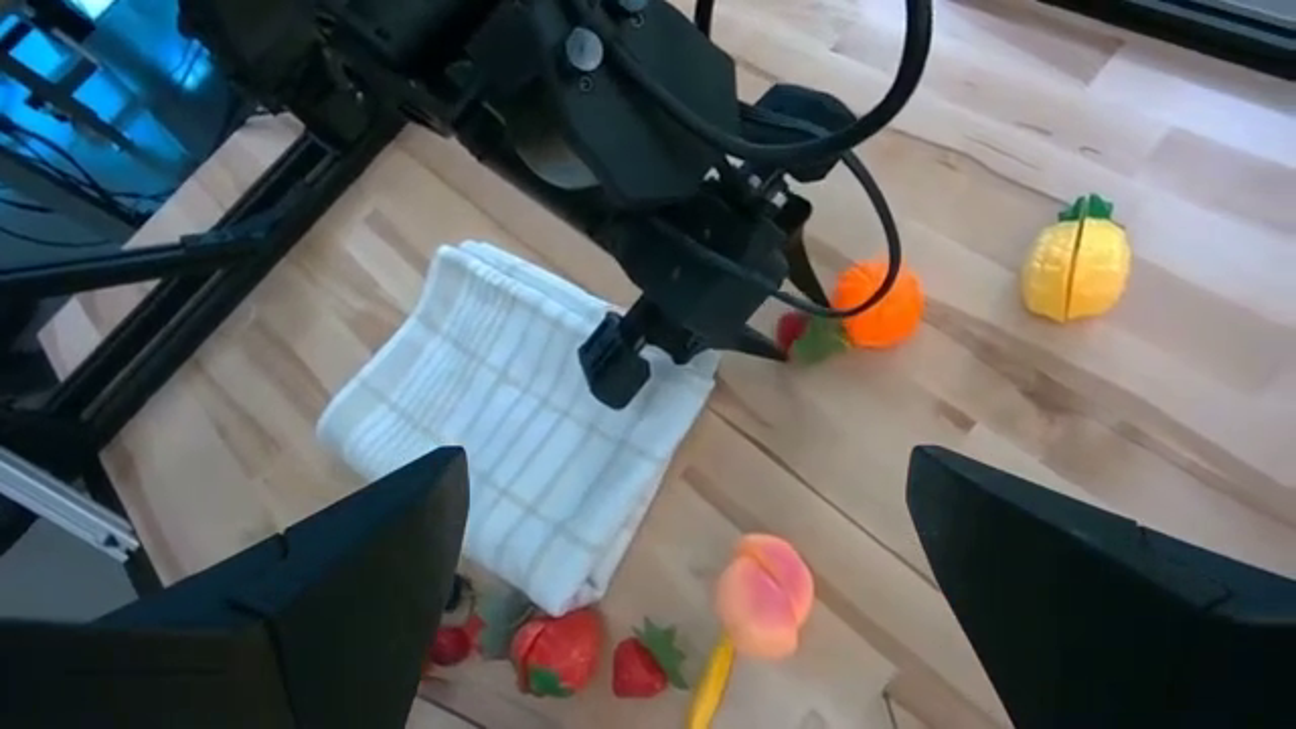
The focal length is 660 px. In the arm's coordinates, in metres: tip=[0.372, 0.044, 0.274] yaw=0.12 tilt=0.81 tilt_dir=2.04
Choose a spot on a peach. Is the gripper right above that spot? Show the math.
Peach: pixel (766, 580)
Where the gripper would land: (842, 580)
Error right in the image ~ -0.034 m
Error up in the image ~ -0.001 m
Image right, in the arm's axes = (cos(yaw), sin(yaw)) = (cos(0.12), sin(0.12)) = (0.993, 0.120)
Image up, in the arm's axes = (-sin(yaw), cos(yaw)) = (-0.120, 0.993)
Move = error right * image right + error up * image up = -0.034 * (0.993, 0.120) + (-0.001) * (-0.120, 0.993) = (-0.034, -0.005) m
Goal = tip + move = (0.372, 0.044) + (-0.034, -0.005) = (0.338, 0.039) m
Distance to move = sqrt((-0.034)**2 + (-0.005)**2) = 0.034 m
Lined up (within 0.02 m)? 0.034 >= 0.02, so no
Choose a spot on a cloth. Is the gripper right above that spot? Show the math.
Cloth: pixel (470, 383)
Where the gripper would land: (842, 580)
Error right in the image ~ -0.228 m
Error up in the image ~ 0.131 m
Image right, in the arm's axes = (cos(yaw), sin(yaw)) = (cos(0.12), sin(0.12)) = (0.993, 0.120)
Image up, in the arm's axes = (-sin(yaw), cos(yaw)) = (-0.120, 0.993)
Move = error right * image right + error up * image up = -0.228 * (0.993, 0.120) + 0.131 * (-0.120, 0.993) = (-0.242, 0.103) m
Goal = tip + move = (0.372, 0.044) + (-0.242, 0.103) = (0.130, 0.147) m
Distance to move = sqrt((-0.242)**2 + 0.103**2) = 0.263 m
Lined up (within 0.02 m)? 0.263 >= 0.02, so no
